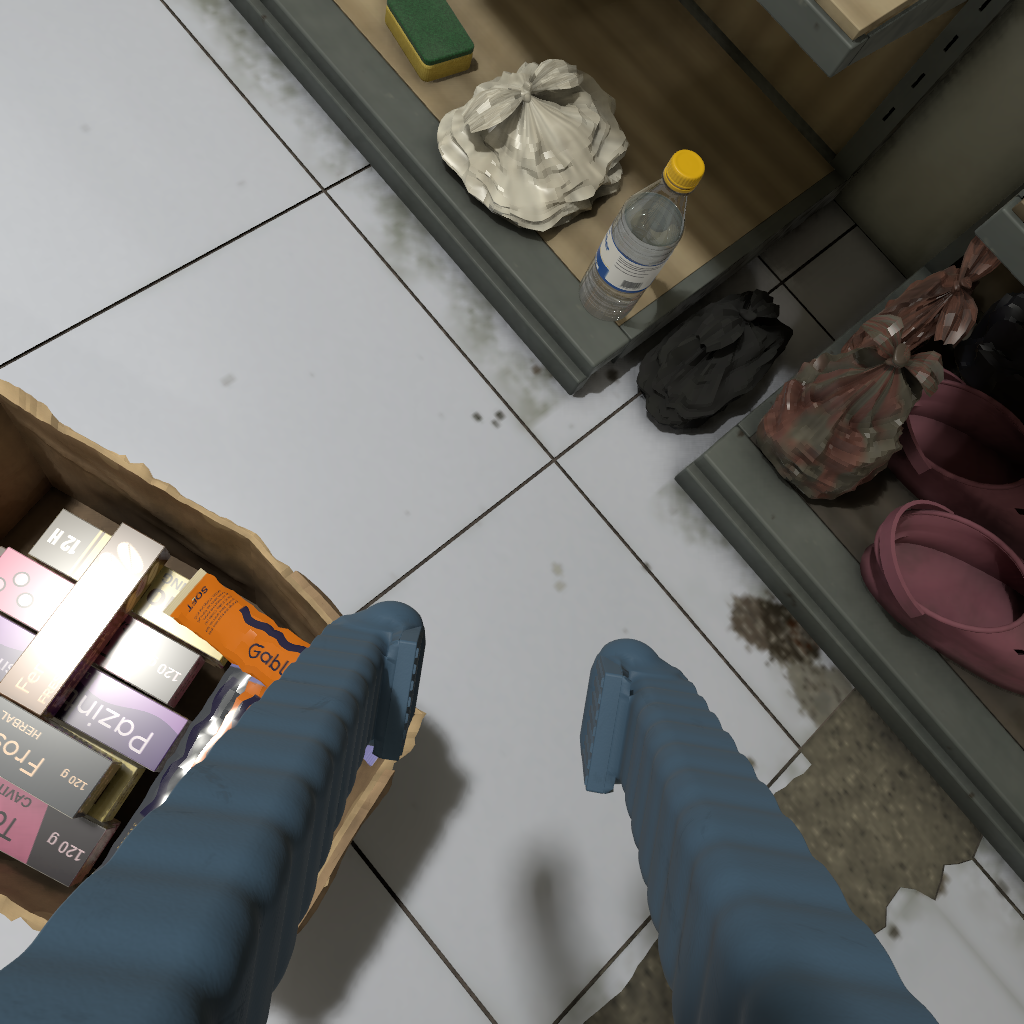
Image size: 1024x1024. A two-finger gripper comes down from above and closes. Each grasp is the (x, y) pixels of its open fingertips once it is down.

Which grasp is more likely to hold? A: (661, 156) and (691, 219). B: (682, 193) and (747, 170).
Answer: A

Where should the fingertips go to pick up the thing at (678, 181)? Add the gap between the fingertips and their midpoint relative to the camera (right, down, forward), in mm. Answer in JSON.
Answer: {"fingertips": [[648, 171], [698, 204]], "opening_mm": 53, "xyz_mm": [143, -287, 753]}

